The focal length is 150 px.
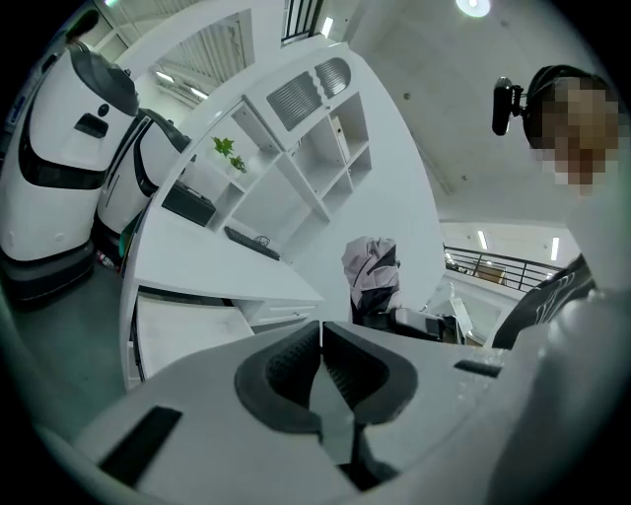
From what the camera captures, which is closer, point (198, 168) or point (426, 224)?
point (198, 168)

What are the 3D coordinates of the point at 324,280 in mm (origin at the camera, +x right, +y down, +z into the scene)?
(67, 255, 1232)

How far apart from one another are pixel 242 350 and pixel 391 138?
6.681ft

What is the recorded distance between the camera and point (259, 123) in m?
0.445

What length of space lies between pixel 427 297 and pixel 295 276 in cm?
199.9

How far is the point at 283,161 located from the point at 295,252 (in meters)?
0.690

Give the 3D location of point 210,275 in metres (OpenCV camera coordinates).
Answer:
(-0.290, 0.069, 0.354)

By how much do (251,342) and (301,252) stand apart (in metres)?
1.105

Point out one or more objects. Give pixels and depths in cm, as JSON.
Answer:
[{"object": "umbrella", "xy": [371, 277], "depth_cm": 18.5}]

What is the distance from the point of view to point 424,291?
177.8 cm

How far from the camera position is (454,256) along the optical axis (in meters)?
4.400

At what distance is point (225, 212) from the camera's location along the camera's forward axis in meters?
0.585

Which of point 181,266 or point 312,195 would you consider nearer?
point 181,266

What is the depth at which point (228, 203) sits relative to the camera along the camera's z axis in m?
0.598

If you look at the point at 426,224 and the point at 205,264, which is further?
the point at 426,224

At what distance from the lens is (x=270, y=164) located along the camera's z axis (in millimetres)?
578

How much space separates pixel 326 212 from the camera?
41.87 inches

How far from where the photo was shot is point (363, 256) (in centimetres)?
20.7
